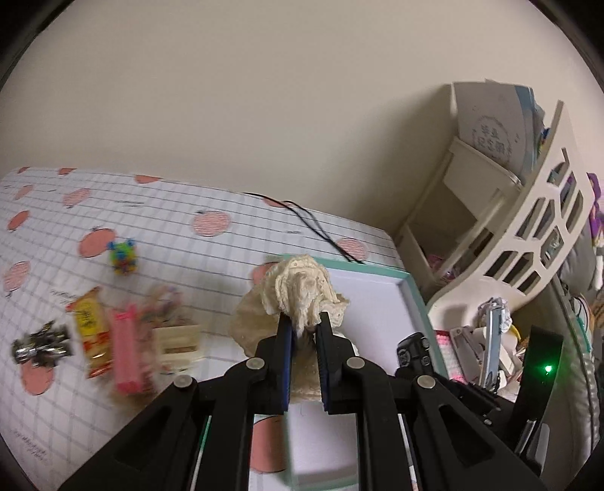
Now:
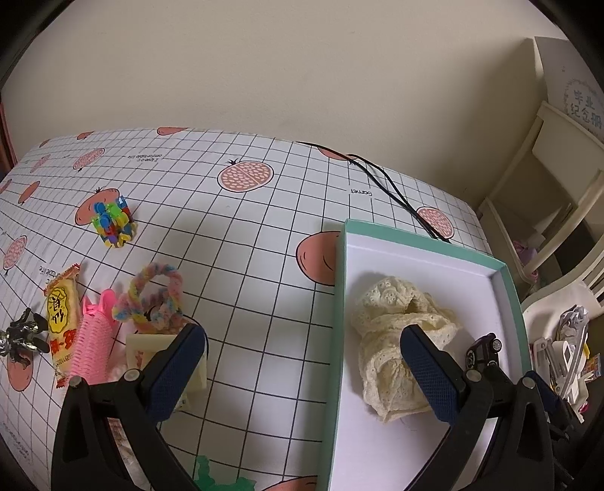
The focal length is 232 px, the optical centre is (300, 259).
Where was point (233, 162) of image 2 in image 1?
[200, 212]
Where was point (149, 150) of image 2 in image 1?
[132, 196]
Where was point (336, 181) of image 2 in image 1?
[275, 225]
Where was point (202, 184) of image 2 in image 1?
[180, 229]
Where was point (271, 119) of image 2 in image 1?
[226, 172]
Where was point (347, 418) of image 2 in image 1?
hidden
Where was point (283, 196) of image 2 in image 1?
[239, 239]
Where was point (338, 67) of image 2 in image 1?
[279, 130]
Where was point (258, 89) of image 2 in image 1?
[216, 147]
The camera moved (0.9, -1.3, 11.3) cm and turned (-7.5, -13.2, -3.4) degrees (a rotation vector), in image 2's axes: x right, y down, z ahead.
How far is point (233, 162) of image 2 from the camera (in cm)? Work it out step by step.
Match in image 1: (200, 212)
Lens distortion: too large to triangulate
Depth ≈ 27.3 cm
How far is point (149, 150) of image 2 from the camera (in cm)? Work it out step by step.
Match in image 1: (132, 196)
Lens distortion: too large to triangulate
Depth ≈ 27.2 cm
